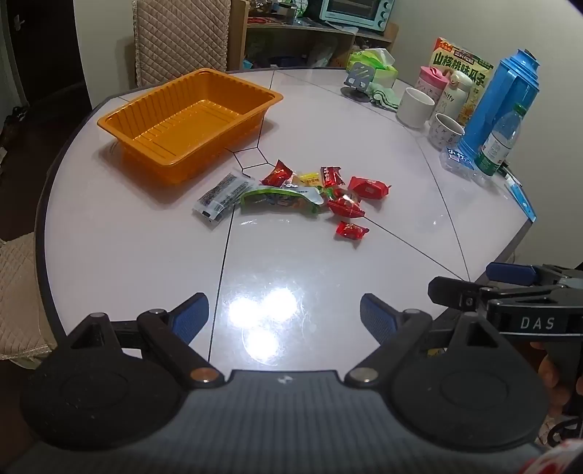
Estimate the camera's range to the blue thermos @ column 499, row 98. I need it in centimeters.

42.8

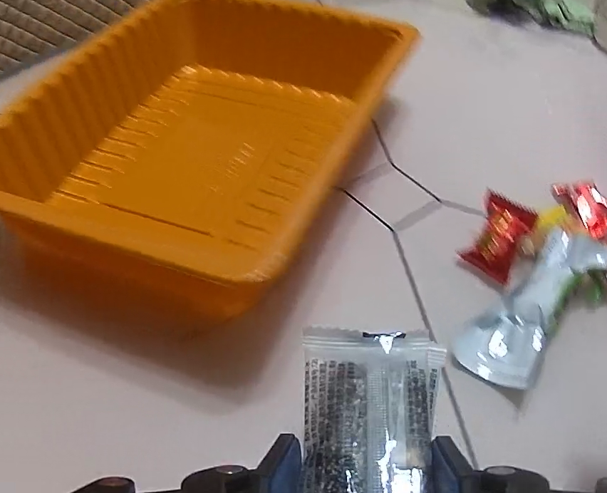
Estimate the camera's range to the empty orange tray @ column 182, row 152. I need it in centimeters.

36.0

